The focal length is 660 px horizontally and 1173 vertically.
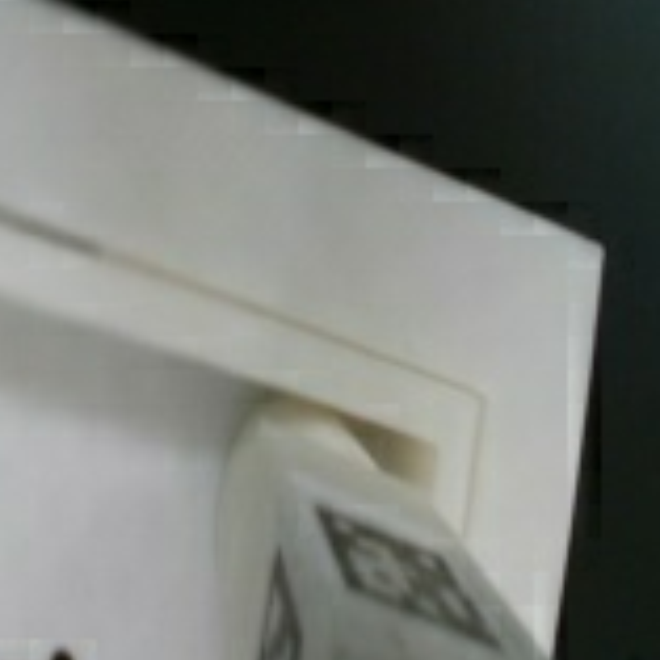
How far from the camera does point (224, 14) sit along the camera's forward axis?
135mm

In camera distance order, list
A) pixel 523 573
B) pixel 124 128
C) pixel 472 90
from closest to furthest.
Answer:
pixel 124 128
pixel 523 573
pixel 472 90

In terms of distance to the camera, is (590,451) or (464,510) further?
(590,451)

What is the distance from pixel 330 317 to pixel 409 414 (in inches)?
0.70

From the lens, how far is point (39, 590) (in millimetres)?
130

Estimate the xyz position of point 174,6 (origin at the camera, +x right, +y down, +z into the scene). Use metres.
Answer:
(-0.031, -0.036, 0.133)

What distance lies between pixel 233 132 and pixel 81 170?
0.078ft

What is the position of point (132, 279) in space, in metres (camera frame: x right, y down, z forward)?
(-0.032, -0.005, 0.106)

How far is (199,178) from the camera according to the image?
107 millimetres

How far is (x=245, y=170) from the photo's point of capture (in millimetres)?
109

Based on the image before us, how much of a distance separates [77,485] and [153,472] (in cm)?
1.5

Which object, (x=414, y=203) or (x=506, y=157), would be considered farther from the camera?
(x=506, y=157)

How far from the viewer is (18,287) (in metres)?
0.103

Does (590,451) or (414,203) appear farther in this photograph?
(590,451)

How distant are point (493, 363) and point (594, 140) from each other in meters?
0.053

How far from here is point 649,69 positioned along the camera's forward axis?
0.157 metres

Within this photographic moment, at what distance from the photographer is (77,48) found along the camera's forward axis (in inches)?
4.02

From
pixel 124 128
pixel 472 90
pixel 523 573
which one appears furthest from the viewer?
pixel 472 90

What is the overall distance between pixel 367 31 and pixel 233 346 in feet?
0.178

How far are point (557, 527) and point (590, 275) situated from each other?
0.090 feet

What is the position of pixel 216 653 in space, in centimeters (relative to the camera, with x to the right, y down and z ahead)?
(-2.4, 3.9, 13.9)

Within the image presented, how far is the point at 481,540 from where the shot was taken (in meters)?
0.124

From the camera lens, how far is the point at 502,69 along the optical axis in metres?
0.149
